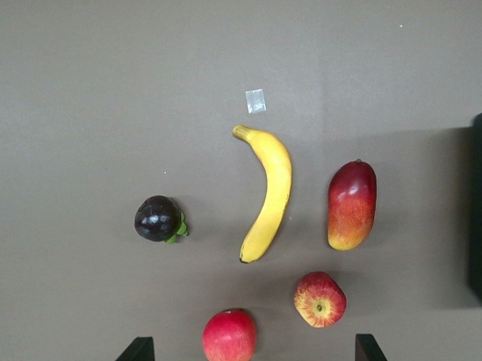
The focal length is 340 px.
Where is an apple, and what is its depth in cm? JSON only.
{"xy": [320, 299], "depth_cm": 44.8}
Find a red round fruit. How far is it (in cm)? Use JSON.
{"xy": [229, 333], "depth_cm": 46.1}
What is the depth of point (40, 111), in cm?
47.5
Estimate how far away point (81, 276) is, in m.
0.517
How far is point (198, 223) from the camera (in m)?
0.497
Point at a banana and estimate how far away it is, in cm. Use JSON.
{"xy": [270, 151], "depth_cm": 44.5}
